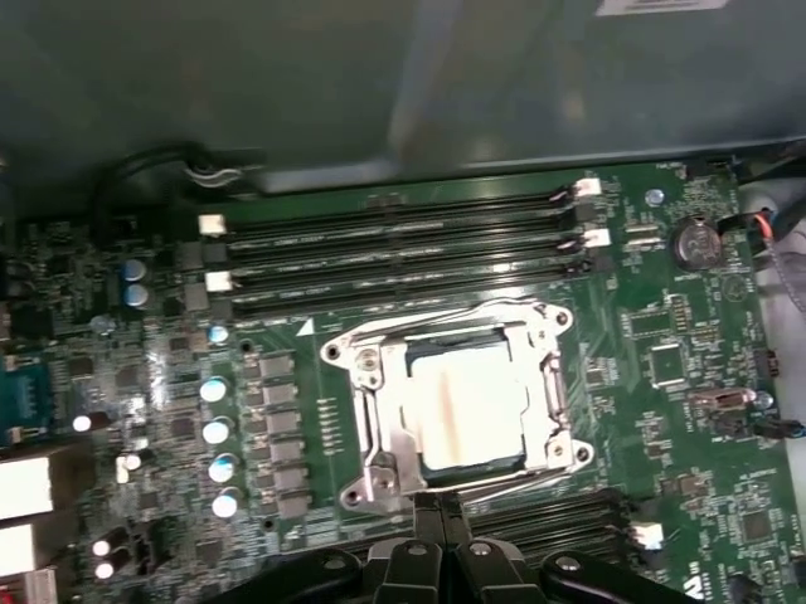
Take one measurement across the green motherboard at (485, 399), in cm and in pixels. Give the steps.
Actual size ≈ 28.9 cm
Opposite edges: (52, 430), (772, 379)
Apparent size = √((772 − 52)² + (430 − 379)²) = 722 px
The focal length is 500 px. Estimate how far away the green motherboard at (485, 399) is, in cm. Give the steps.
Distance from the camera = focal length × actual size ÷ apparent size = 500 × 28.9 ÷ 722 = 20.0 cm
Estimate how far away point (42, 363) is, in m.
0.177
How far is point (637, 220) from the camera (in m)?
0.216
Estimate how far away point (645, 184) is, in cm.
21.8
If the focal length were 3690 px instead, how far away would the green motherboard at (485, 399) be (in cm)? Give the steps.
Distance from the camera = focal length × actual size ÷ apparent size = 3690 × 28.9 ÷ 722 = 147.7 cm
